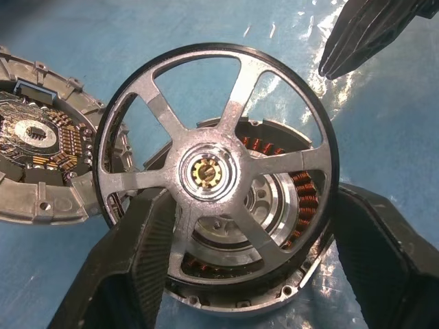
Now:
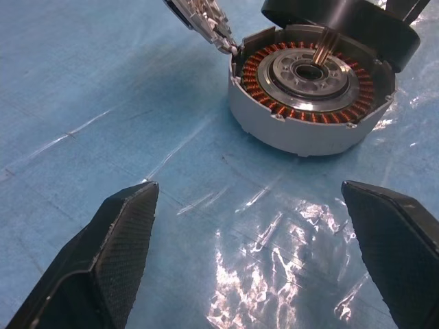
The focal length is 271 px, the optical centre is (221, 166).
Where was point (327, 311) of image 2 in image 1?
out of view
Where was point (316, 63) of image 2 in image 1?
moved
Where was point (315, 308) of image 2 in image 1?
out of view
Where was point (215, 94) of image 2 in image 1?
hidden
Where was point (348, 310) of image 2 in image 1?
out of view
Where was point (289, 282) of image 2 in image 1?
out of view
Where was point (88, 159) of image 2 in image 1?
out of view
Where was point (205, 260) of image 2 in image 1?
out of view
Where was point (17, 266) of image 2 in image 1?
out of view
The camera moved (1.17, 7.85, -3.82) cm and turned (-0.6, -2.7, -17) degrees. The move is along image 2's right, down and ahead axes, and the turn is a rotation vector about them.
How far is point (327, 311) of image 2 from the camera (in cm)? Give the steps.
Same point in image 1: out of view, so can't triangulate
Depth by eye ≈ 11.3 cm
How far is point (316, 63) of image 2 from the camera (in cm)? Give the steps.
Same point in image 1: it moved, so can't triangulate
Depth by eye ≈ 14.8 cm
